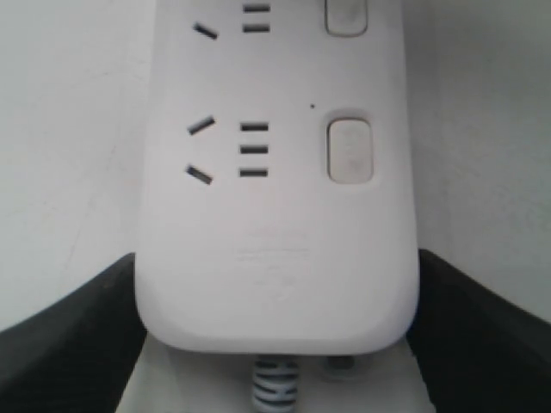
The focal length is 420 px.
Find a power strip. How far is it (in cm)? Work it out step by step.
Position in the image: (278, 247)
Edges: (145, 177), (411, 177)
Span in pixels = 411 - 145 = 266 px
Physical span: about 7.0 cm
Depth = focal length * physical span / span in pixels = 420 * 7.0 / 266 = 11.1 cm
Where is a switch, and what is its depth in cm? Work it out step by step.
Position in the image: (349, 135)
Edges: (350, 119), (350, 183)
Span in pixels = 183 - 119 = 64 px
Physical span: about 1.7 cm
Depth = focal length * physical span / span in pixels = 420 * 1.7 / 64 = 11.2 cm
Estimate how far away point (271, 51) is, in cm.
11.8
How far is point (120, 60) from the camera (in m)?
0.152
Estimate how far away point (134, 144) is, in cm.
14.5
